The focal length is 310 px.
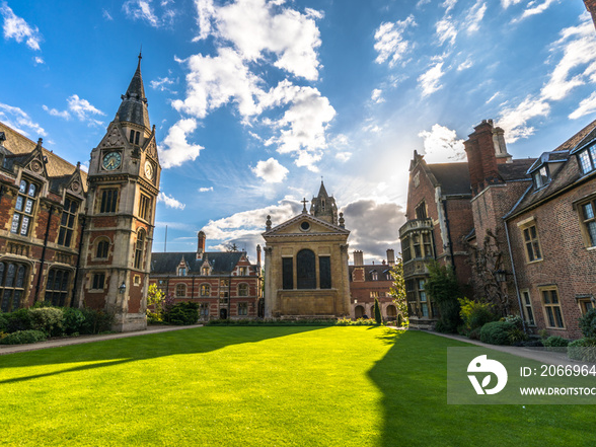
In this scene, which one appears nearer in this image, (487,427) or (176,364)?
(487,427)

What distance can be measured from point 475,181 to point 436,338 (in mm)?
9963

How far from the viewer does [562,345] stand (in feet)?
40.9

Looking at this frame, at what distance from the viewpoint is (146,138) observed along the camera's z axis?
90.8ft

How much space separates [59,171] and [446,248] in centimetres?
3050

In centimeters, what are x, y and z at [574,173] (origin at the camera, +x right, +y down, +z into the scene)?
(1172, -209, 1357)

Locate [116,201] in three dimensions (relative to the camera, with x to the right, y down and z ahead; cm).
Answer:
(-1469, -177, 2428)

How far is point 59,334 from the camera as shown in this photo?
56.9 feet

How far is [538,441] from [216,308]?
165 ft

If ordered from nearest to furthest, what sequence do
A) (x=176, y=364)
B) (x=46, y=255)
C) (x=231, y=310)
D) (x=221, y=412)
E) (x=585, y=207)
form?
(x=221, y=412) → (x=176, y=364) → (x=585, y=207) → (x=46, y=255) → (x=231, y=310)

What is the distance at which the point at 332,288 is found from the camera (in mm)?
39248

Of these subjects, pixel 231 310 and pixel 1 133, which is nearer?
pixel 1 133

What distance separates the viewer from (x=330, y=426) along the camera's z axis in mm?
4398

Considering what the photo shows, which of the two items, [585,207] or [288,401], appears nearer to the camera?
[288,401]

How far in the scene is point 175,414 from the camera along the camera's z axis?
481 centimetres

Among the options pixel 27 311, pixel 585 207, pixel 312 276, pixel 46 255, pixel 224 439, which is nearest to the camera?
pixel 224 439

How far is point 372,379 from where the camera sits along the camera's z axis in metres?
7.19

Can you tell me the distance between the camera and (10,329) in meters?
15.4

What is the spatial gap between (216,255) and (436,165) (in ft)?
131

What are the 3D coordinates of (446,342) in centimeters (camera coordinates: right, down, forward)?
(730, 587, 1539)

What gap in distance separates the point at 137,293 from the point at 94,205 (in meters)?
7.87

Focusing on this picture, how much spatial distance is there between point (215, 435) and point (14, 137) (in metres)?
26.5

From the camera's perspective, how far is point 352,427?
4.37 meters
